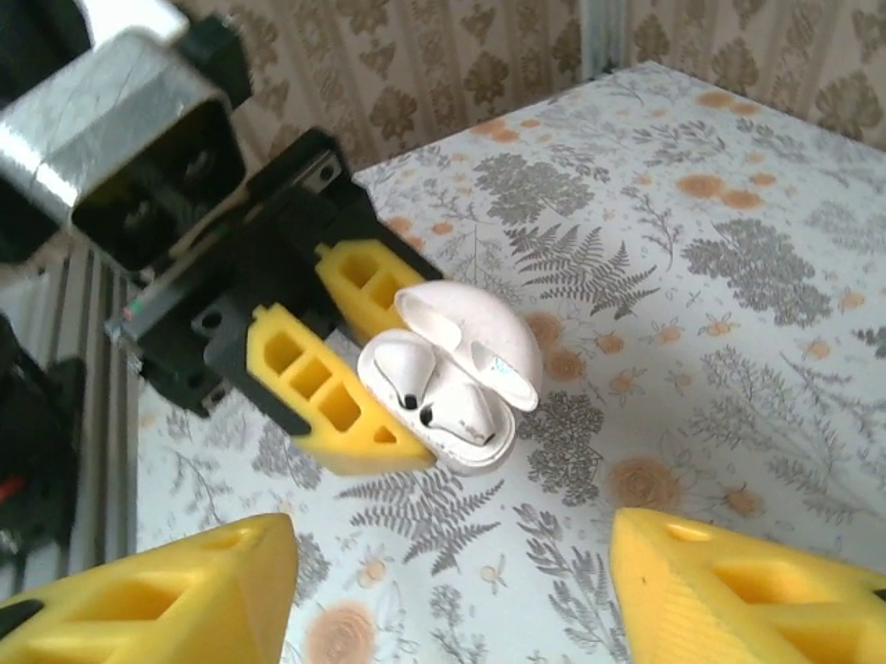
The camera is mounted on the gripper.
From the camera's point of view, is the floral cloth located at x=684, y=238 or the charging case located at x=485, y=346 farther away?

the floral cloth

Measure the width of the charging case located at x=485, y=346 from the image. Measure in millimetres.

around 40 mm

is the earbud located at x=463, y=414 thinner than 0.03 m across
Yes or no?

yes

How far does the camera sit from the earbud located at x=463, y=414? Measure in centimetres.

around 14 cm

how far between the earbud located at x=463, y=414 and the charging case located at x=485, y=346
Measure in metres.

around 0.02 m

